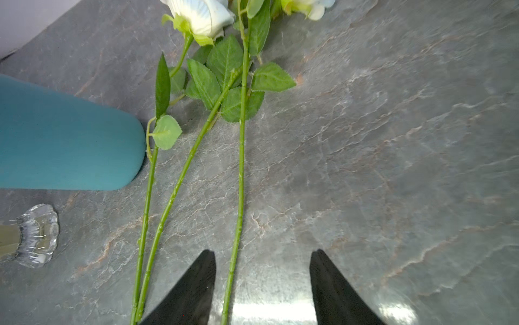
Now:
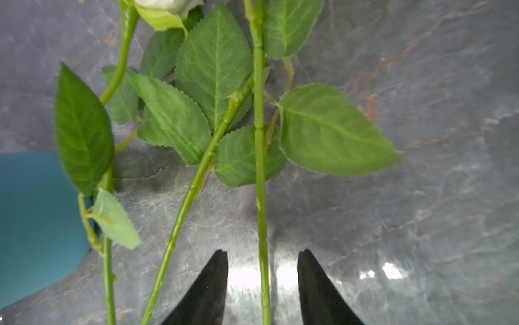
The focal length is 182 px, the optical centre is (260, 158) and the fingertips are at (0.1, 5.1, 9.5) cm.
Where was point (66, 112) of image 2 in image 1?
[159, 72]
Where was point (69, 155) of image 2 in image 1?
[157, 92]
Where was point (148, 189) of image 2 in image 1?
[181, 132]
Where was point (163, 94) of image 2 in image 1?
[200, 69]
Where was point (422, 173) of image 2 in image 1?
[323, 107]
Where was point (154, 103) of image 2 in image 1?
[195, 73]
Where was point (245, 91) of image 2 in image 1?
[239, 71]
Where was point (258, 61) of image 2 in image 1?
[244, 56]
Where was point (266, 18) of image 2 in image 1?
[250, 38]
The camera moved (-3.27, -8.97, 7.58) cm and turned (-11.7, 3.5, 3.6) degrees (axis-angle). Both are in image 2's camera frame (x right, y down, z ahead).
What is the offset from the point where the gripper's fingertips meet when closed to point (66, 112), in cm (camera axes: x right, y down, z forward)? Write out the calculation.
Match in image 1: (159, 72)
Lens distortion: small, but non-square pixels can throw off triangulation
Depth by eye: about 8.1 cm
Right of the camera = (x - centre x) * depth / focal length = (66 - 260) * 8.1 / 182 = -8.6 cm
Down from the camera = (y - centre y) * depth / focal length = (112 - 158) * 8.1 / 182 = -2.0 cm
Offset = (right, down, depth) - fingertips = (-8.6, -2.0, 8.1) - (0.1, 5.1, 9.5) = (-8.7, -7.1, -1.4) cm
If I closed now, would that point be between the fingertips? no
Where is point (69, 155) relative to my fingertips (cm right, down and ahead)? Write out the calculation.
Match in image 1: (157, 92)
Lens distortion: small, but non-square pixels can throw off triangulation
Depth by eye: about 8.6 cm
Right of the camera = (x - centre x) * depth / focal length = (69 - 260) * 8.6 / 182 = -9.0 cm
Down from the camera = (y - centre y) * depth / focal length = (155 - 158) * 8.6 / 182 = -0.1 cm
Offset = (right, down, depth) - fingertips = (-9.0, -0.1, 8.6) - (0.1, 5.1, 9.5) = (-9.1, -5.2, -0.9) cm
If I closed now, would that point be between the fingertips? no
